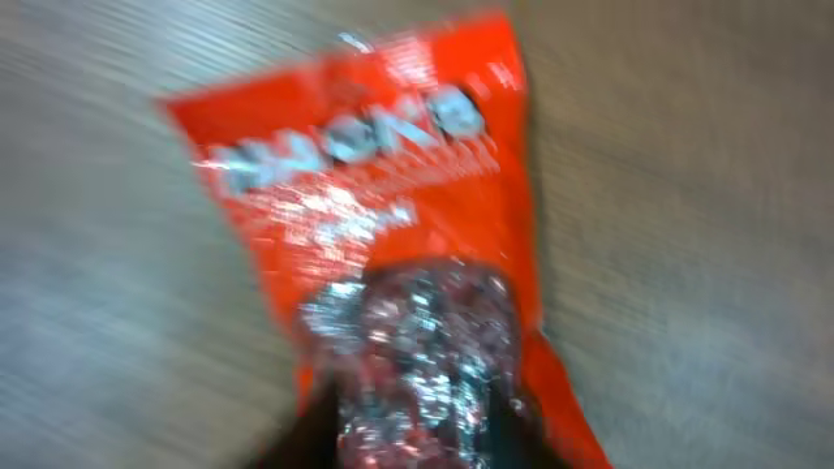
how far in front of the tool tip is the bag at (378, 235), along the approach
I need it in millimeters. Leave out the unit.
39
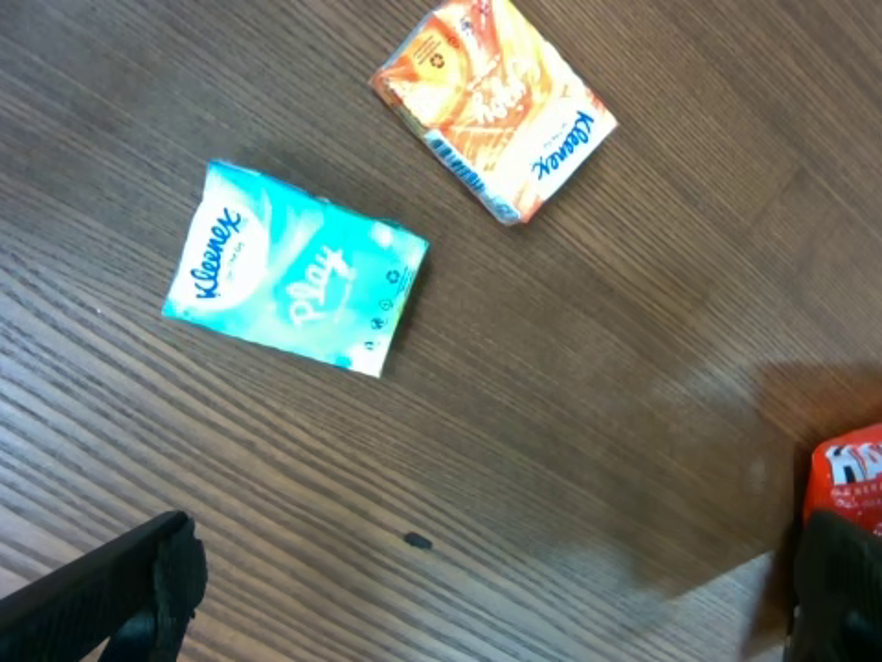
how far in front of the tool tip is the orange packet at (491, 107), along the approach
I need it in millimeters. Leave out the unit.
146
